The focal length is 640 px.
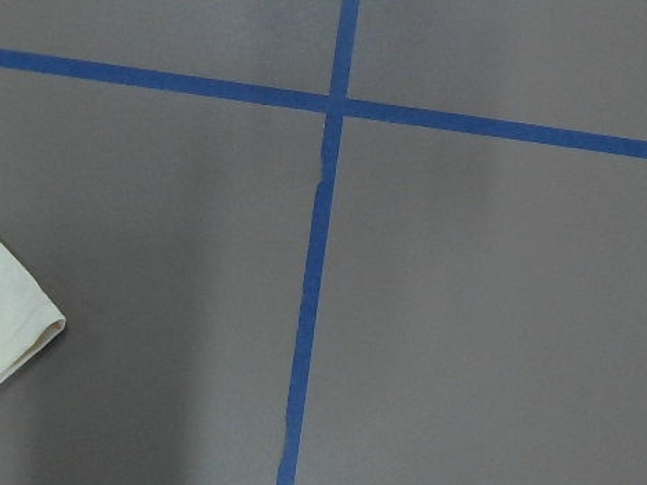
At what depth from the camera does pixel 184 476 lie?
35.3cm

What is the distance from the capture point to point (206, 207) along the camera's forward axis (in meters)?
0.360

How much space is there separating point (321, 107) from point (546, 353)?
19.2 cm

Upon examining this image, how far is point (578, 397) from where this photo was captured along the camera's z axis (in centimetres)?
37.1

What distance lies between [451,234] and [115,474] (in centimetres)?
23.3

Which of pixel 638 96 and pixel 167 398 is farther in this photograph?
pixel 638 96

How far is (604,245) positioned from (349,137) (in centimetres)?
16.1

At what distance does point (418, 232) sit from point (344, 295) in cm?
5.5

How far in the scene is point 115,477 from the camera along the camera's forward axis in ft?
1.150

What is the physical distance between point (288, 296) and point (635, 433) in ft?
0.713

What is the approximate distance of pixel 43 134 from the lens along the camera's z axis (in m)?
0.355

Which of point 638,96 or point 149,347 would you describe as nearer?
point 149,347

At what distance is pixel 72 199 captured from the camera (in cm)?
35.5

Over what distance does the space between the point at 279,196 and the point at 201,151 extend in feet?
0.168

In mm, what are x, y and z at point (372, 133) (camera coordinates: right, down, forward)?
(28, -62, 368)

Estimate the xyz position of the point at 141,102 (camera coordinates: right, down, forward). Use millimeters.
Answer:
(-102, -78, 359)

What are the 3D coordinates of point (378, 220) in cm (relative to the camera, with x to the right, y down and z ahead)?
(3.1, -1.3, 36.6)

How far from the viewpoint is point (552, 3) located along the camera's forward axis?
37.8 cm

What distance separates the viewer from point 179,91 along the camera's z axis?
0.361 m

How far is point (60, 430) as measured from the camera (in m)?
0.350
